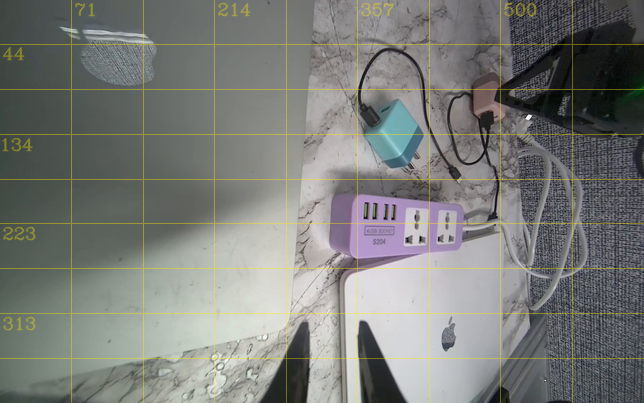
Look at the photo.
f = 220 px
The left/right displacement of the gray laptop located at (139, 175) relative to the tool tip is 10.0 cm left.
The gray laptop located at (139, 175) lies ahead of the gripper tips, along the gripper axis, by 5.0 cm.
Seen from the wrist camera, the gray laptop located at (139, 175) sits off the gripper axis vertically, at 4.8 cm up.
